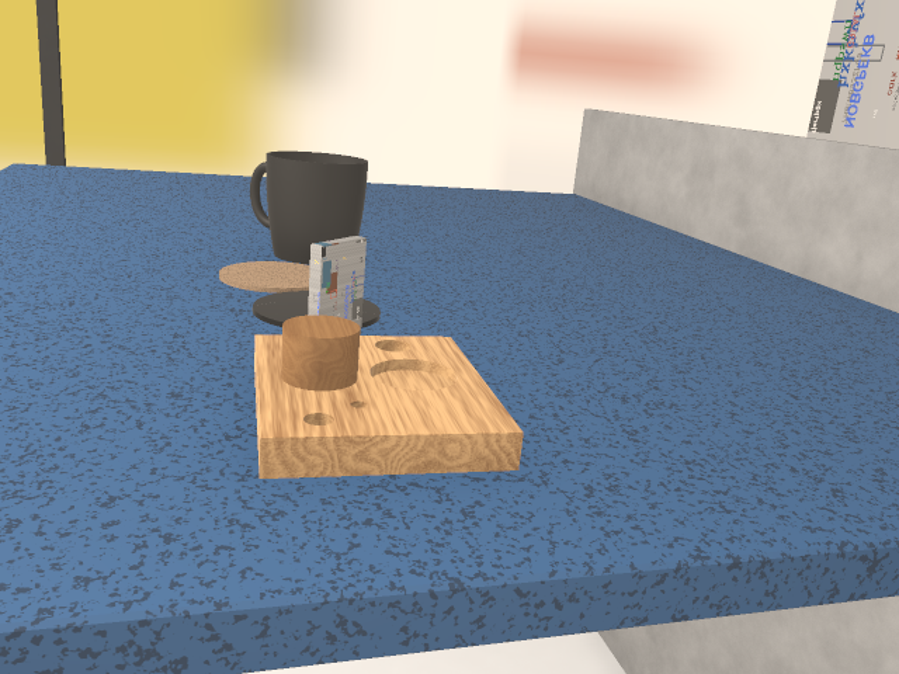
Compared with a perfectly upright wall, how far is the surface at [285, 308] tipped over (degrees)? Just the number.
90
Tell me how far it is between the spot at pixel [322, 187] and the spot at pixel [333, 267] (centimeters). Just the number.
22.7
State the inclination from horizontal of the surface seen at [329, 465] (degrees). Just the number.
90
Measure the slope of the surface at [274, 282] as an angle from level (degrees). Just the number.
2
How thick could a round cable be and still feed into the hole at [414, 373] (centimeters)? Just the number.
4.8
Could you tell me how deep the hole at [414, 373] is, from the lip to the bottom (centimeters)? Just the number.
0.7
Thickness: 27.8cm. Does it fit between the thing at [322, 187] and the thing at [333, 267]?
nope
